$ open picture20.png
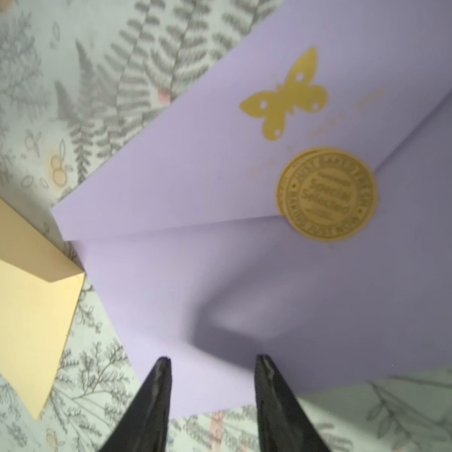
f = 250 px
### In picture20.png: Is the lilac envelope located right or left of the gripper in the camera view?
right

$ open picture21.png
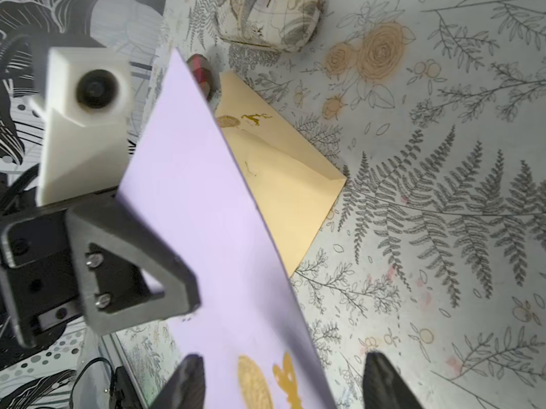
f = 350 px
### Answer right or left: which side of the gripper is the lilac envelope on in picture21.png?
left

